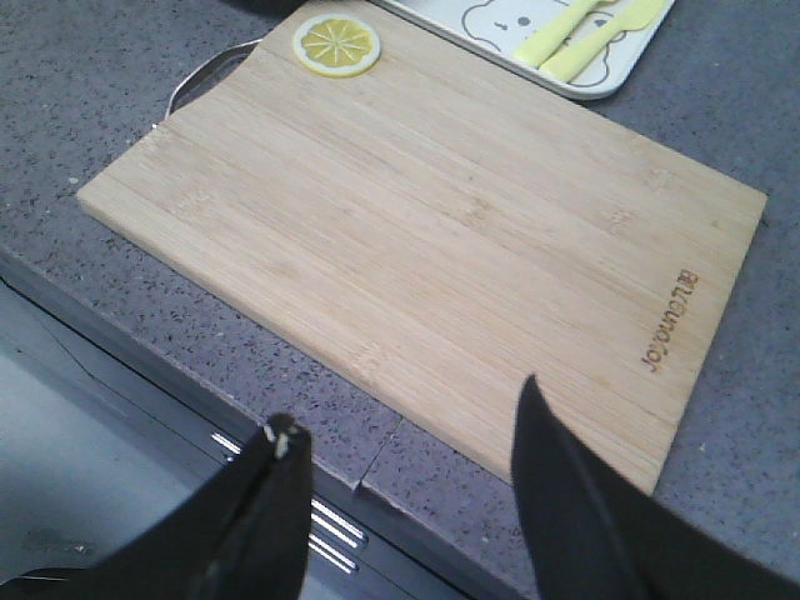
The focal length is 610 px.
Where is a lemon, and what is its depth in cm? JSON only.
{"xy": [334, 44], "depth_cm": 40.8}
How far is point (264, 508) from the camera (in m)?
0.081
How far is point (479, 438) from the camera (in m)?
0.289
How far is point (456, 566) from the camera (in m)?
0.293
